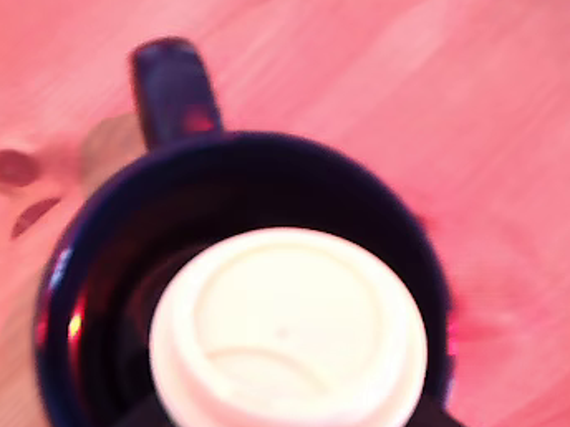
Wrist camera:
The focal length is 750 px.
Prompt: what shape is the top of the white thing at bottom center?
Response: It's round.

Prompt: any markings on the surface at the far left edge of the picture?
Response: Yes, there are dark knots in the wood.

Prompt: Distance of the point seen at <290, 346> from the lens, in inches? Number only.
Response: 3.7

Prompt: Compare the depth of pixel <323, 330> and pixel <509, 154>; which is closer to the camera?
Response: pixel <323, 330>

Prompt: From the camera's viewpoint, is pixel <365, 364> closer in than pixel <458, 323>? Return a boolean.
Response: True

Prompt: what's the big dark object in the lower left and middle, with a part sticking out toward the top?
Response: dark blue mug

